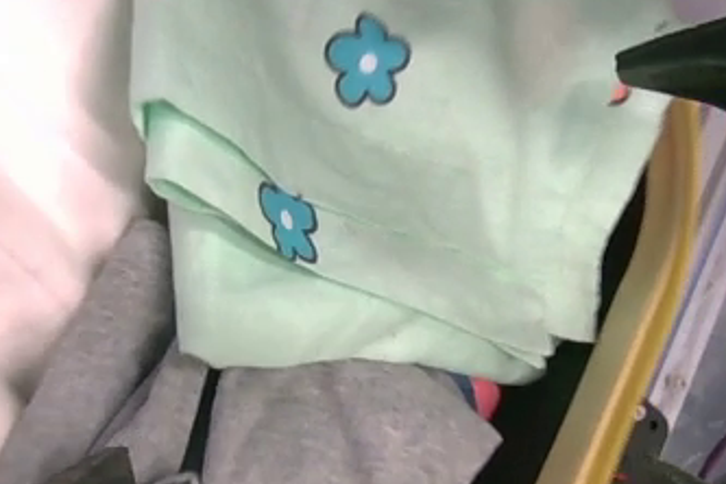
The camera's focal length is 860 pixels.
Please tell me the depth of the soft mint cloth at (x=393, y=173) as seen from the camera.
(A) 6.3 cm (B) 3.1 cm (C) 26.0 cm (D) 12.8 cm
C
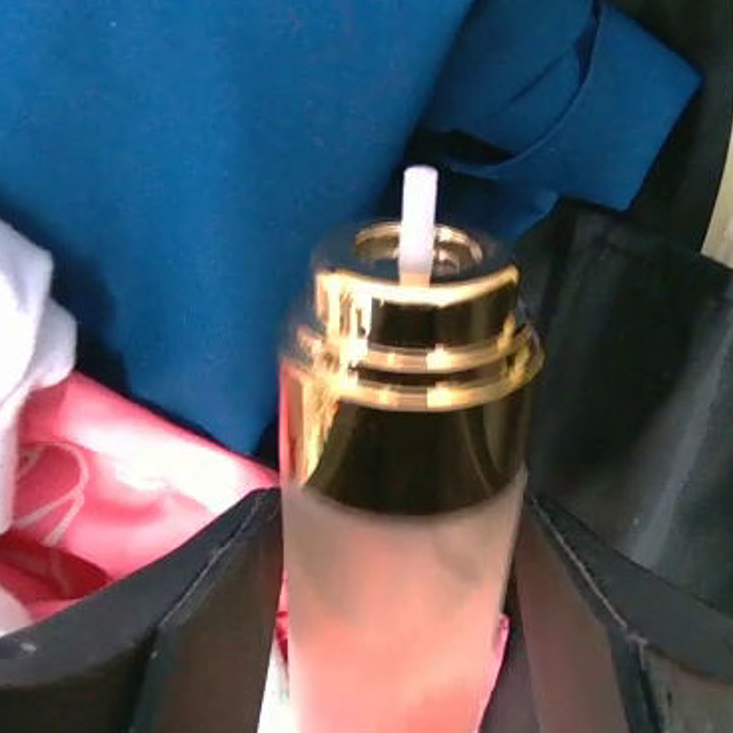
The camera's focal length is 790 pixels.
Please tell me the depth of the frosted pink bottle at (x=396, y=544) as seen from the camera.
(A) 12.3 cm (B) 8.2 cm
A
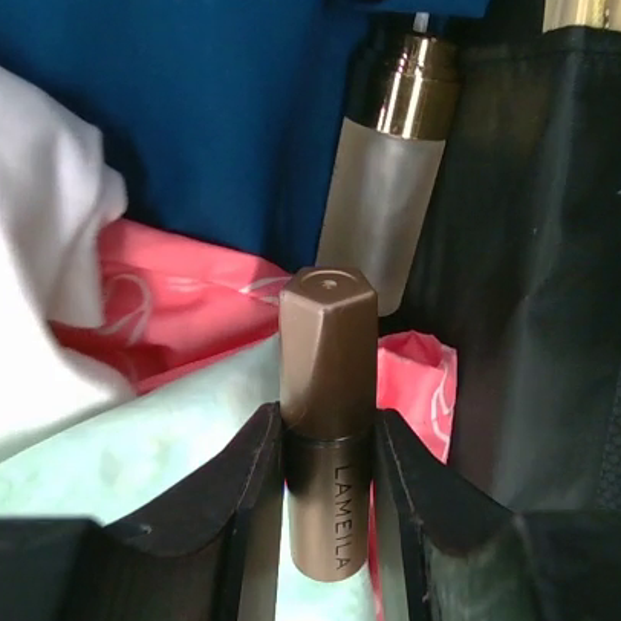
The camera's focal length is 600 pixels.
Please tell me the depth of the gold cap at (x=410, y=91) as seen from the camera.
(A) 19.1 cm (B) 10.0 cm
A
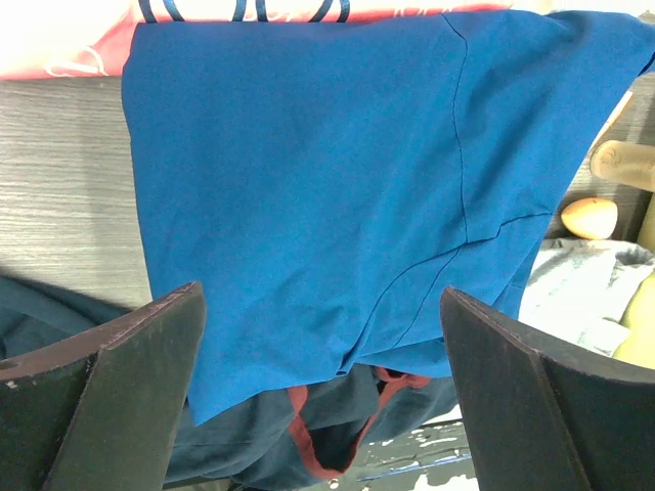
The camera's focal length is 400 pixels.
Please tell me the depth of the pink garment at (x=61, y=51) as seen from the camera.
(A) 22.4 cm (B) 13.0 cm
A
